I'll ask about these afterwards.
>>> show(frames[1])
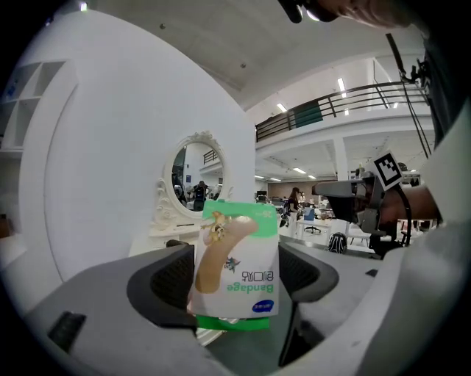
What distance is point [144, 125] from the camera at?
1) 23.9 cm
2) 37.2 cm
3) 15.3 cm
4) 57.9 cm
4) 57.9 cm
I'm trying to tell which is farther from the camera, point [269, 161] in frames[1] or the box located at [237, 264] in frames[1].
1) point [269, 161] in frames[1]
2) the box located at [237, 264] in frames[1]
1) point [269, 161] in frames[1]
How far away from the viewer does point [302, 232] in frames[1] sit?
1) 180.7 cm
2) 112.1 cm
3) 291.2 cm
3) 291.2 cm
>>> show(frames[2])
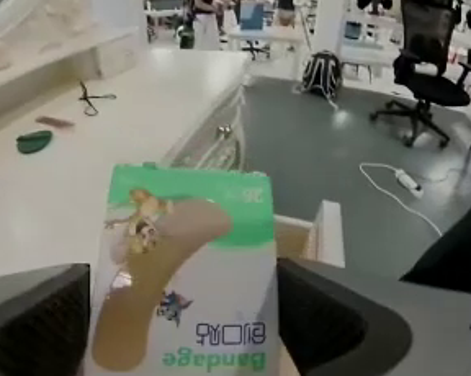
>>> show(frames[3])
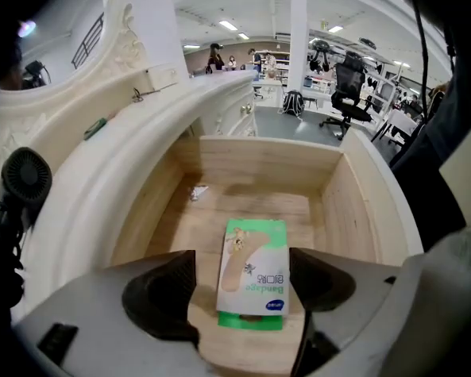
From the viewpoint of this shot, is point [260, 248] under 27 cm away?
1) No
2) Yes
2) Yes
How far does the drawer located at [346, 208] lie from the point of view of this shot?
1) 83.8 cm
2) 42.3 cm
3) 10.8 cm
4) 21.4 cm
3) 10.8 cm
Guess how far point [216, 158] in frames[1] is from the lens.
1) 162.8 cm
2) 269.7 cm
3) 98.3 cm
3) 98.3 cm
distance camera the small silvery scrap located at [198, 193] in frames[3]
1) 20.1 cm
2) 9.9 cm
1) 20.1 cm
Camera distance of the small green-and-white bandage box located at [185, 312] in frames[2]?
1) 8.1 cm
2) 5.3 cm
1) 8.1 cm
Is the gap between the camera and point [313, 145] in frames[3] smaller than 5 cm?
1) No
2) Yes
1) No
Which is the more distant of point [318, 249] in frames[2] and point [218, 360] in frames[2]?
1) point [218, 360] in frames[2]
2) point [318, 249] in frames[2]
2) point [318, 249] in frames[2]
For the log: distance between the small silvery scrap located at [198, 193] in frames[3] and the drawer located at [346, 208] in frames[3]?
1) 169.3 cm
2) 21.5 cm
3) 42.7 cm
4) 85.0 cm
2) 21.5 cm
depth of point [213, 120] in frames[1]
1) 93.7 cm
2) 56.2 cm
1) 93.7 cm
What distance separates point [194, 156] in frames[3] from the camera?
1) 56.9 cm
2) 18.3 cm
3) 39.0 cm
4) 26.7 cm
2) 18.3 cm
